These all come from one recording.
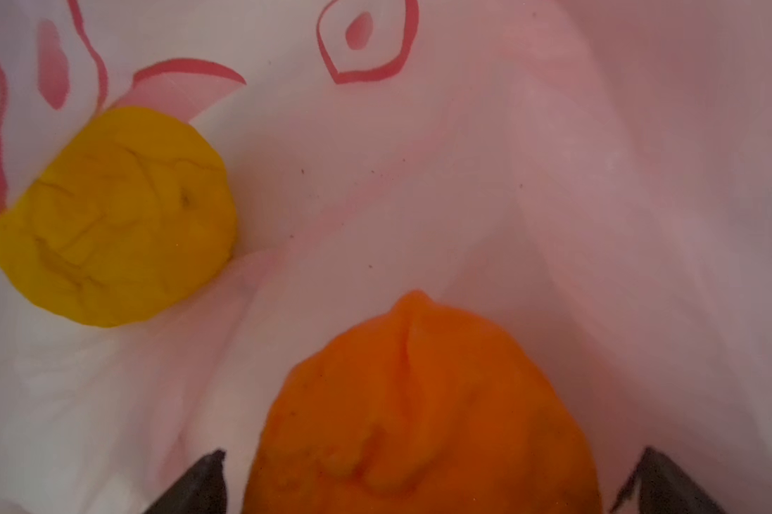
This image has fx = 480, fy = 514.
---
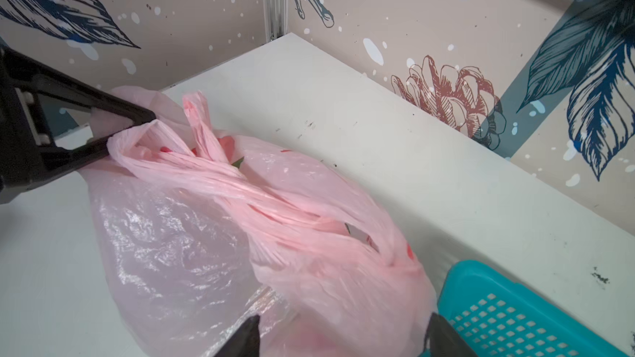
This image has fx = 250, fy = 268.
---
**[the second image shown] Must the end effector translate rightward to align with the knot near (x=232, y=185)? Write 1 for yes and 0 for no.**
0

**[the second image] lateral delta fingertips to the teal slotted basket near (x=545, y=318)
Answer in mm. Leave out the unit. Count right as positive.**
+191

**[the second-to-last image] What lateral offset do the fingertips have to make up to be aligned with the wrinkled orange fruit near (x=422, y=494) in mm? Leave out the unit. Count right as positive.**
-1

